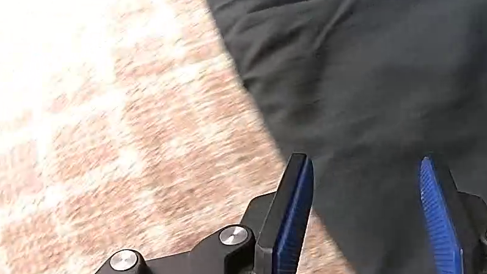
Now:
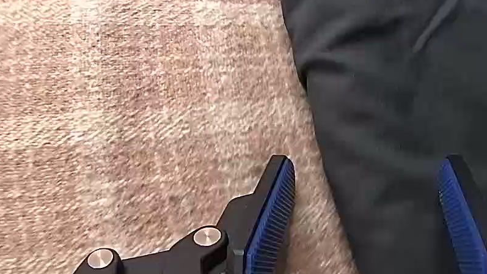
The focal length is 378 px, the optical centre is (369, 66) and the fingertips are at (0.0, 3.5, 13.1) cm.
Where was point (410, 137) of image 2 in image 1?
[322, 111]
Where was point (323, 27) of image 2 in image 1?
[243, 58]
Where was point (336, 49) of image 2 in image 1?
[253, 68]
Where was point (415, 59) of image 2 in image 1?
[316, 54]
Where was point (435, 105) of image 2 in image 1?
[341, 82]
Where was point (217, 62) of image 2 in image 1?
[200, 101]
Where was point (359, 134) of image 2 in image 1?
[276, 121]
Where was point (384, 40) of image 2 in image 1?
[286, 49]
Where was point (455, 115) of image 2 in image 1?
[365, 84]
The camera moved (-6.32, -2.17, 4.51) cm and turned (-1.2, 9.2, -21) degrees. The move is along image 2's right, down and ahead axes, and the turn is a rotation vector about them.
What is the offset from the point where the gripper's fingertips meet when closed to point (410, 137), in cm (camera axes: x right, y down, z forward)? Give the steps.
Match in image 1: (322, 111)
Lens distortion: small
Corrected for the turn = (322, 111) rotated by (1.2, -9.2, 21) degrees = (248, 73)
Disparity in x = 248 - 410 = -162 px
Pixels from centre = 248 - 369 = -121 px
Depth = (focal length * move right - pixels from centre * move ahead) / disparity = (378 * (-6.32) - (-121) * 4.51) / (-162) = (-2388.96 - (-545.71)) / (-162) = -1843.25 / (-162) = 11.4 cm
Right of the camera = (x - centre x) * depth / focal length = (410 - 369) * 11.4 / 378 = 1.2 cm
Down from the camera = (y - centre y) * depth / focal length = (137 - 66) * 11.4 / 378 = 2.1 cm
From the fingertips = (right, down, depth) - fingertips = (1.2, 2.1, 11.4) - (0.0, 3.5, 13.1) = (1.2, -1.4, -1.7) cm
Between the fingers? maybe
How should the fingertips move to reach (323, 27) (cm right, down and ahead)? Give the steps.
Match in image 1: (243, 58)
Lens distortion: small
Corrected for the turn = (243, 58) rotated by (1.2, -9.2, 21) degrees = (186, -10)
Disparity in x = 186 - 323 = -137 px
Pixels from centre = 186 - 369 = -183 px
Depth = (focal length * move right - pixels from centre * move ahead) / disparity = (378 * (-6.32) - (-183) * 4.51) / (-137) = (-2388.96 - (-825.33)) / (-137) = -1563.63 / (-137) = 11.4 cm
Right of the camera = (x - centre x) * depth / focal length = (323 - 369) * 11.4 / 378 = -1.4 cm
Down from the camera = (y - centre y) * depth / focal length = (27 - 66) * 11.4 / 378 = -1.2 cm
From the fingertips = (right, down, depth) - fingertips = (-1.4, -1.2, 11.4) - (0.0, 3.5, 13.1) = (-1.4, -4.7, -1.7) cm
Between the fingers? no
